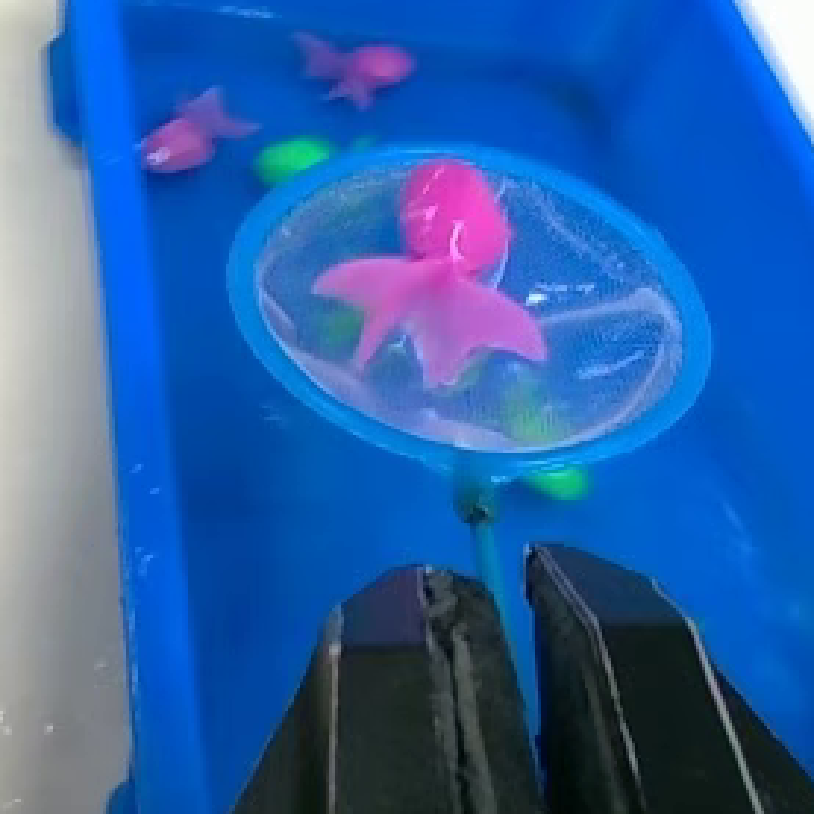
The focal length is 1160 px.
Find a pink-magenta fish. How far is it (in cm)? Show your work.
Location: (427, 292)
Edges: (350, 303), (504, 254)
Size in pixels = sqrt((504 - 350)^2 + (303 - 254)^2) = 162 px
Actual size: about 2.8 cm
Distance from the camera = focal length * actual size / size in pixels = 1160 * 2.8 / 162 = 20.0 cm
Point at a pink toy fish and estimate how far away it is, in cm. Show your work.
Location: (380, 66)
Edges: (306, 67), (402, 79)
Size in pixels = sqrt((402 - 306)^2 + (79 - 67)^2) = 97 px
Actual size: about 3.0 cm
Distance from the camera = focal length * actual size / size in pixels = 1160 * 3.0 / 97 = 35.9 cm
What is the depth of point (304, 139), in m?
0.34
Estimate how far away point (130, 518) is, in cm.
20.4
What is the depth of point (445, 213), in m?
0.20
